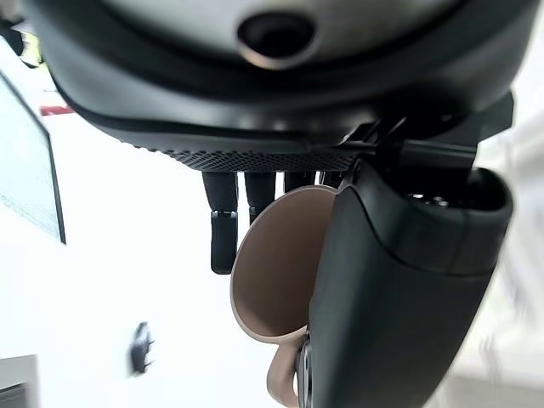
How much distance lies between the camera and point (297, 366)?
0.10 m

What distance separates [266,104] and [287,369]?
0.314 feet

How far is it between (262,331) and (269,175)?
8.2 cm

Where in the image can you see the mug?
(277, 271)

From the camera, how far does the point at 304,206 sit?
0.14 metres

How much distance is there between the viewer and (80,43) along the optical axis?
0.139 feet

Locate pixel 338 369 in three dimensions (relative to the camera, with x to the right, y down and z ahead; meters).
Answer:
(0.014, 0.039, 0.065)

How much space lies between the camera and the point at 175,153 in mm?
74

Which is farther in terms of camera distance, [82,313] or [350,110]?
[82,313]

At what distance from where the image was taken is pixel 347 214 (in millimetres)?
60

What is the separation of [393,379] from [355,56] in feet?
0.24

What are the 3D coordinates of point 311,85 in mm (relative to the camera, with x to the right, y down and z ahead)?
(5, -24, 48)

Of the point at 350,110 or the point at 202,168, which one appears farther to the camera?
the point at 202,168

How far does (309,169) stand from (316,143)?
31 millimetres

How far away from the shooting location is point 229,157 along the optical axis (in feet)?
0.27

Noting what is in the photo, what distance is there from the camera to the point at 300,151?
6.4 centimetres

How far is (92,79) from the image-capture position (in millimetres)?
49
